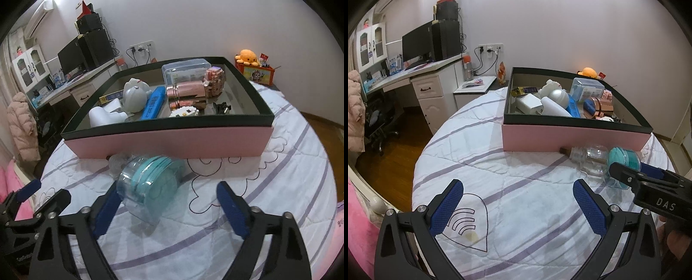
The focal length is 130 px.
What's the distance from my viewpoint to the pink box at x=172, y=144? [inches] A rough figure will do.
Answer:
5 inches
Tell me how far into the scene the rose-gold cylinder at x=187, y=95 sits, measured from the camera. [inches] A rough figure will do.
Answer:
7 inches
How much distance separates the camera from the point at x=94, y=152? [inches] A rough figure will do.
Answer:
7 inches
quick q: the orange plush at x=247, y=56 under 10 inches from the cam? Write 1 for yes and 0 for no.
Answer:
0
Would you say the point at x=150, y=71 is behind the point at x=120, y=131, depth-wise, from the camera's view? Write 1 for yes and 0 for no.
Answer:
1
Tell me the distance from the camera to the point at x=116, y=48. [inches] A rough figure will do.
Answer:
39 inches
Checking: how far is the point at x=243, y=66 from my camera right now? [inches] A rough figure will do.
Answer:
30 inches
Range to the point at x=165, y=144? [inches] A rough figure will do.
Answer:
5 inches
